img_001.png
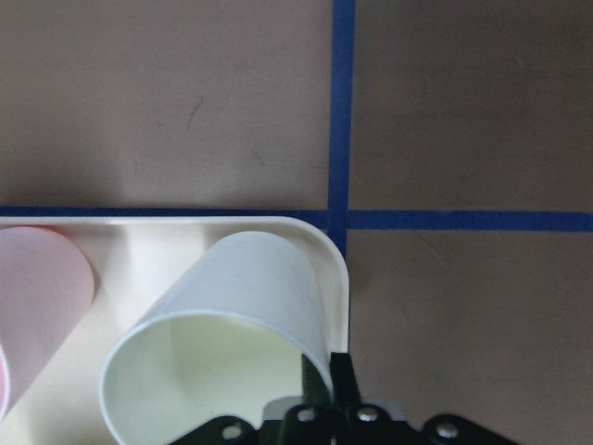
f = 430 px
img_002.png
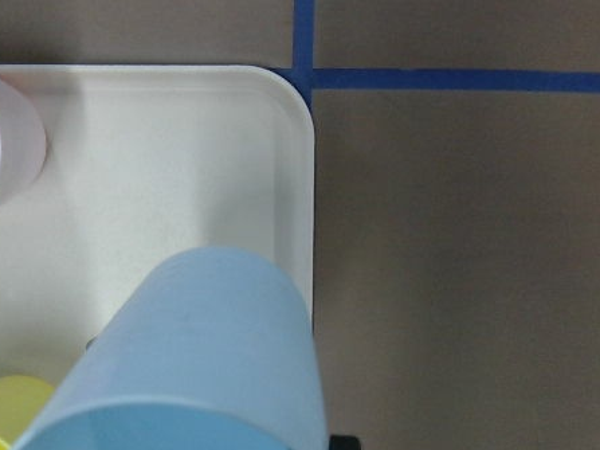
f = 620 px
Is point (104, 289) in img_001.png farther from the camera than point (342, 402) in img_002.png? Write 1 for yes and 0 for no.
0

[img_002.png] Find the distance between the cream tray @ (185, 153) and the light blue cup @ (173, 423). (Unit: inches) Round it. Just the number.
6

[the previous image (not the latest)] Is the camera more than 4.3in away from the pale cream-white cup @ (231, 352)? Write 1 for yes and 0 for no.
1

